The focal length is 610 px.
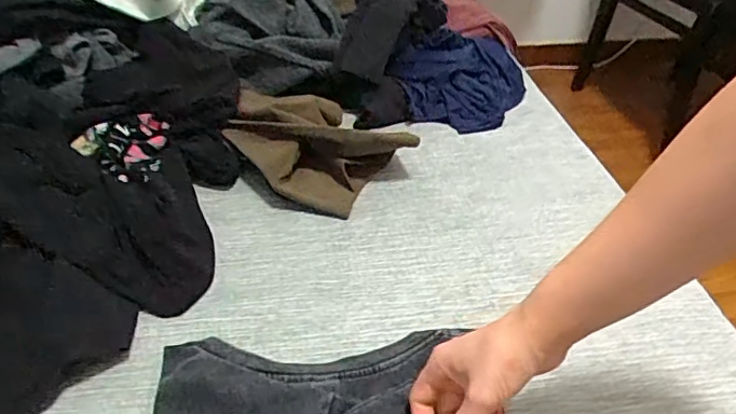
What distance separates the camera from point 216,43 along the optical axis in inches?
34.13

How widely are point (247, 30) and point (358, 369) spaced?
527 millimetres

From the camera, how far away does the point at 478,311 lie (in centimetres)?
58.8

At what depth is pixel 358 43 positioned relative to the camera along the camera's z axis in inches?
35.69

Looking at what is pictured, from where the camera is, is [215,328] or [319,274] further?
[319,274]

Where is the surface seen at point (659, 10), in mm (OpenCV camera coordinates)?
(868, -586, 1802)

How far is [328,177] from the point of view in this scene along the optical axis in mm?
743

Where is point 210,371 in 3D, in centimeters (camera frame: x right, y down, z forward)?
(-12.7, 13.3, 48.9)

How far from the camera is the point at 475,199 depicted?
2.407 feet

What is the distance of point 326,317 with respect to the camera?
57.6 centimetres

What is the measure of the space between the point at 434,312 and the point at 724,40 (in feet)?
5.806

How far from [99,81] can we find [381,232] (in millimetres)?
442

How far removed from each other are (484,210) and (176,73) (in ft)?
1.418

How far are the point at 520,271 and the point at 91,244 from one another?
0.441 metres

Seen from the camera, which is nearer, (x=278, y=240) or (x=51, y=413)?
(x=51, y=413)

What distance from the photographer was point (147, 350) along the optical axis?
1.757ft

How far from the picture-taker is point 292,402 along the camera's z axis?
0.482m

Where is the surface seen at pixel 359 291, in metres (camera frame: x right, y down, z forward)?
(-0.008, 0.085, 0.605)

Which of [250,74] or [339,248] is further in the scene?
[250,74]

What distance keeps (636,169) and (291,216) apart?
1180 millimetres

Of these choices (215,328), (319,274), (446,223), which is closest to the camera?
(215,328)

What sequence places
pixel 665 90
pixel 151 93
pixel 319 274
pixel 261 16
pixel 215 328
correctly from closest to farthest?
pixel 215 328
pixel 319 274
pixel 151 93
pixel 261 16
pixel 665 90

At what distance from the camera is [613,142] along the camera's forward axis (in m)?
1.734
